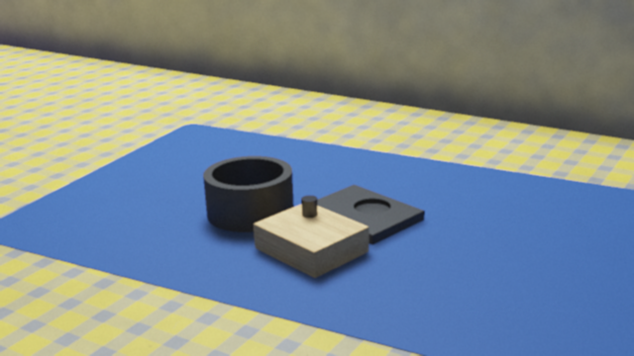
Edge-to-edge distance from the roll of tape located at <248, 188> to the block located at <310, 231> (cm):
2.0 centimetres
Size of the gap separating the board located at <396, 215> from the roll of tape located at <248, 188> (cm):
1.0 centimetres
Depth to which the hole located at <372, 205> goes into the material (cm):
0.6 centimetres
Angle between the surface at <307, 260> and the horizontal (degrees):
90 degrees
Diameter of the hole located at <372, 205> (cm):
3.9 centimetres
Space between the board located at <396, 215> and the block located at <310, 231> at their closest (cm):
1.2 centimetres
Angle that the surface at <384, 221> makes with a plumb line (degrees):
90 degrees
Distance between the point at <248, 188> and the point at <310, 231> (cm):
8.9 centimetres
